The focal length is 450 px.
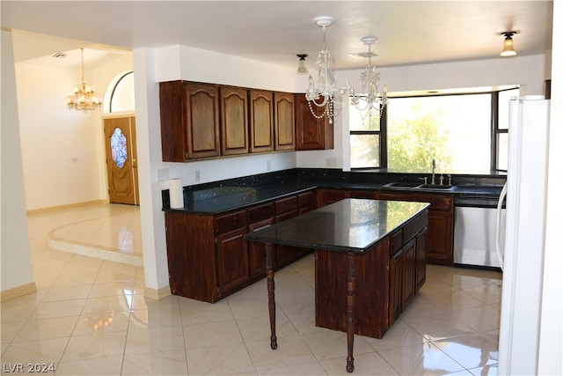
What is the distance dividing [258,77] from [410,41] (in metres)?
1.79

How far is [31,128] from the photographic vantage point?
843 centimetres

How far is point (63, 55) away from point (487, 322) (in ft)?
26.7

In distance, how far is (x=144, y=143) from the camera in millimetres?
4074

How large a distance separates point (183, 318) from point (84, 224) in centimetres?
428

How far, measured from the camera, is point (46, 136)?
8664mm

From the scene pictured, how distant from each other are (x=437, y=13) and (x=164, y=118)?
246 centimetres

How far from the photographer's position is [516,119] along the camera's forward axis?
2.00m

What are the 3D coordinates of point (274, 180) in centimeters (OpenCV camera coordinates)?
(-10, -9, 588)

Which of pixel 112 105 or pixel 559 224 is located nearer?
pixel 559 224

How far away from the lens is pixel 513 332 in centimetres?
206

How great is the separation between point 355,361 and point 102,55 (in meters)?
7.90

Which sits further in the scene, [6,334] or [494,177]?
[494,177]

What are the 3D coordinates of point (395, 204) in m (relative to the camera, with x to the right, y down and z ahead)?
(1.03, 0.15, 4.05)

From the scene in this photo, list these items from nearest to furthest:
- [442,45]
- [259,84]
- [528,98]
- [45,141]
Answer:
[528,98] → [442,45] → [259,84] → [45,141]

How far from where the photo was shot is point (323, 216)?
11.6 ft

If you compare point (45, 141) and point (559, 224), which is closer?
point (559, 224)

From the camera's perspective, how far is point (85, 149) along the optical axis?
938 cm

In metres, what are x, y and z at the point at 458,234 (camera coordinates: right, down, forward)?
(1.95, 0.51, 4.93)

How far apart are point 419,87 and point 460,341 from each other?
3.23m

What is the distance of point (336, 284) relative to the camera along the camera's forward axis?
3402mm

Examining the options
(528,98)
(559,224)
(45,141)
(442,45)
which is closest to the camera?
(559,224)

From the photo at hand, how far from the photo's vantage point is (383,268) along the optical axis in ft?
10.6
